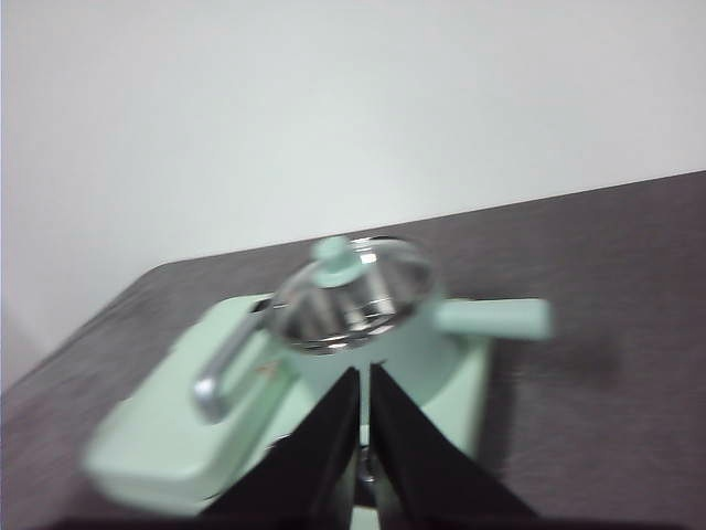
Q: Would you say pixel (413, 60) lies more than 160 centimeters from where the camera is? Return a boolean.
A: False
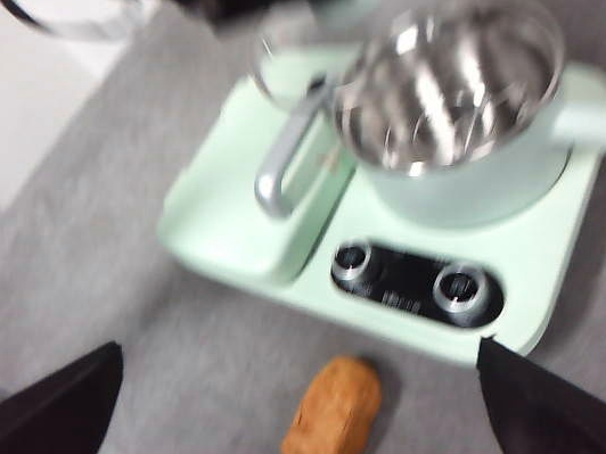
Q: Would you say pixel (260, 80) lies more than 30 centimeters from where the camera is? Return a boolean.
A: True
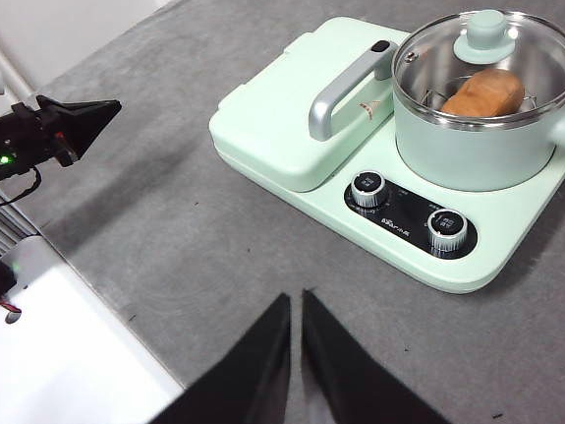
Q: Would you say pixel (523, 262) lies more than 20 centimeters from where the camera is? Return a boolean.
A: True
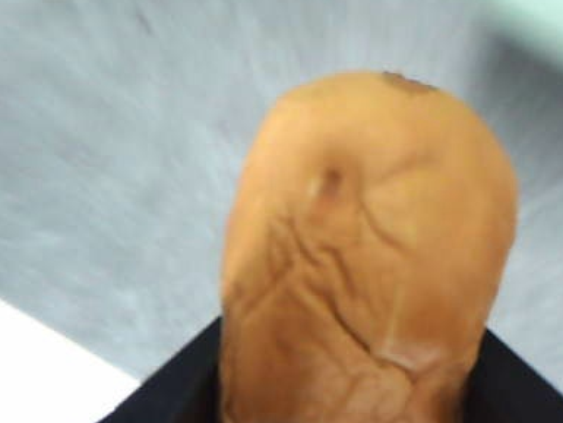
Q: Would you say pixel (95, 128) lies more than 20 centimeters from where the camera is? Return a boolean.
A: True
